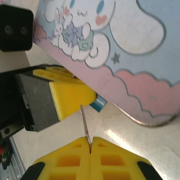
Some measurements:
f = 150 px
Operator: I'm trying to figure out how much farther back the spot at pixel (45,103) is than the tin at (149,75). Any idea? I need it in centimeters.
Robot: 6.3
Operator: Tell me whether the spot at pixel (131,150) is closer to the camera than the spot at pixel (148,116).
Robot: No
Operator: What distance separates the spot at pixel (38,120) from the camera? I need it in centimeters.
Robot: 13.7
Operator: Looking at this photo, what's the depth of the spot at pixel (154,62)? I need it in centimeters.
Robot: 6.2
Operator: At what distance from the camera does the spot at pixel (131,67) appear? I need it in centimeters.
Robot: 7.0
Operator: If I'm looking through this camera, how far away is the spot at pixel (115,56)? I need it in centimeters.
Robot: 7.8
